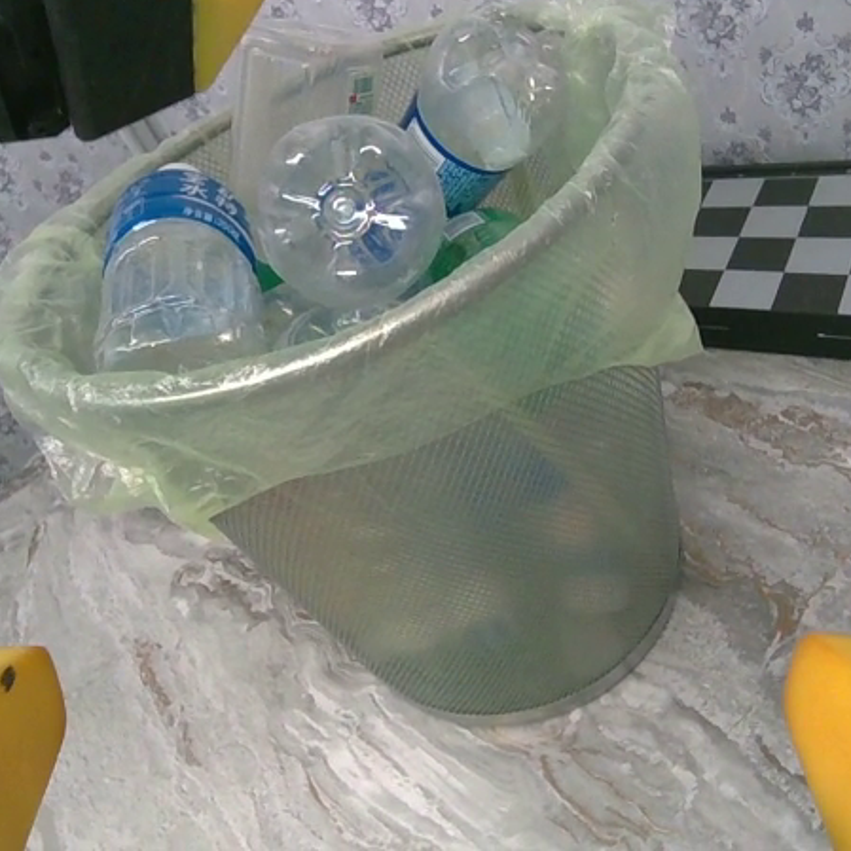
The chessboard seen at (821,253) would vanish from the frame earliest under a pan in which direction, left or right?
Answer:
Left.
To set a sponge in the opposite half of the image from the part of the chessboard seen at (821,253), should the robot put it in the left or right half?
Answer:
Left.
